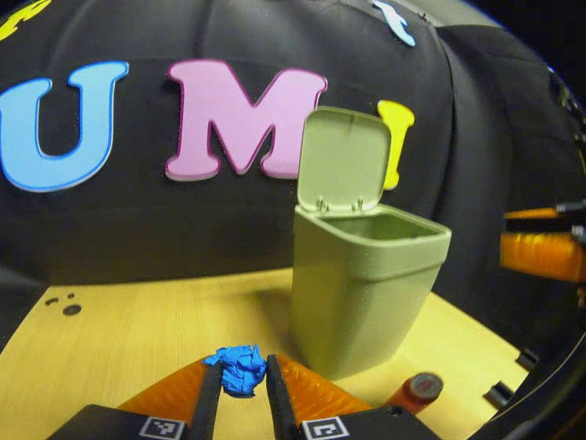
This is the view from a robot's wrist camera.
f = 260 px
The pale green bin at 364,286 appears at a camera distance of 267 millimeters.
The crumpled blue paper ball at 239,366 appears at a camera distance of 115 millimeters.
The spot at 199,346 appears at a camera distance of 391 millimeters.
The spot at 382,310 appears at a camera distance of 289 millimeters.
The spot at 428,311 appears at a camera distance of 552 millimeters.
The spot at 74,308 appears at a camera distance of 411 millimeters.
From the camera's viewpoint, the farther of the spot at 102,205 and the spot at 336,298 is the spot at 102,205.
